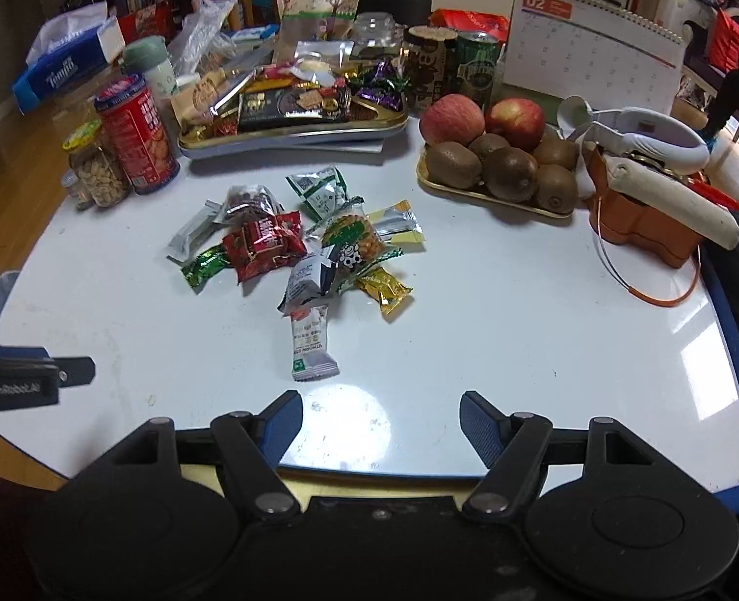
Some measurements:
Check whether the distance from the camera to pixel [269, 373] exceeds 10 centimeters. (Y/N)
Y
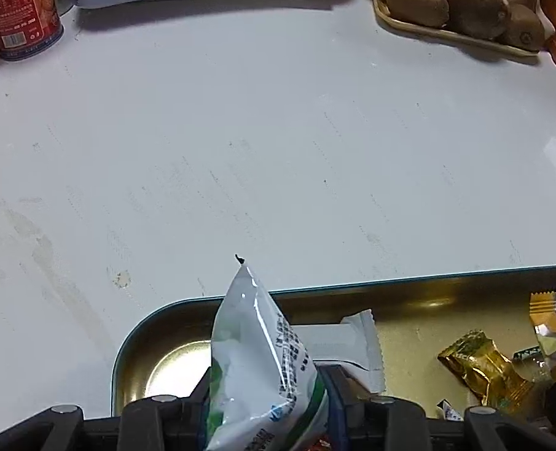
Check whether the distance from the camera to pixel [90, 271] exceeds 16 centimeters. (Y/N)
Y
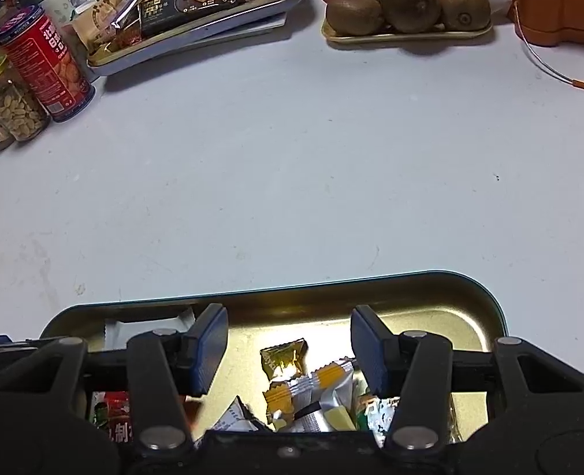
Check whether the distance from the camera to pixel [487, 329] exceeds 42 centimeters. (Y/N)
N
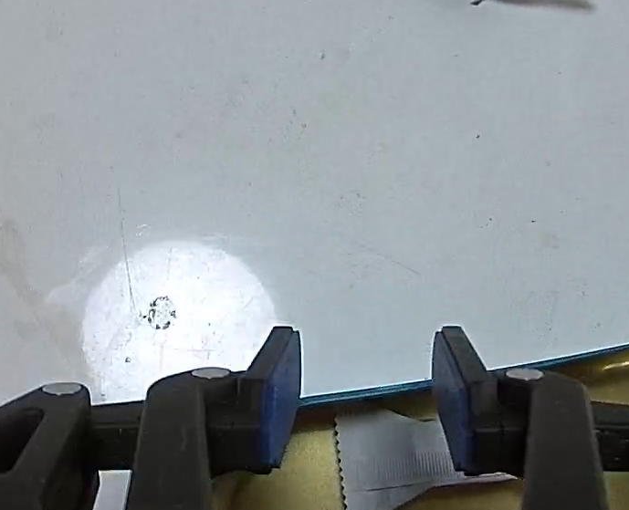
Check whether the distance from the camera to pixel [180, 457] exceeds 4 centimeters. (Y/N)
Y
